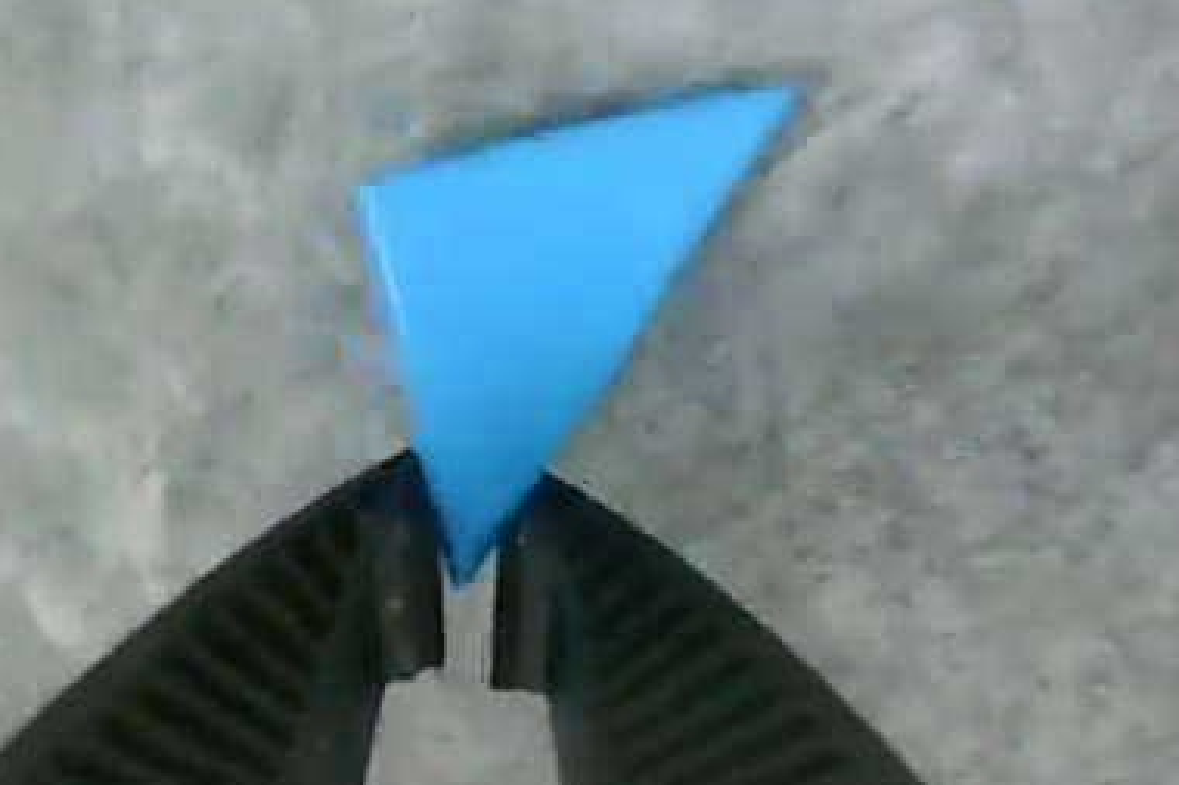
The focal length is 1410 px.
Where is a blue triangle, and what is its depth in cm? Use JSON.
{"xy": [541, 259], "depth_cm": 10.9}
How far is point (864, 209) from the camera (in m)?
0.119
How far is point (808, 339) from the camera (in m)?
0.124
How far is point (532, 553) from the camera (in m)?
0.115
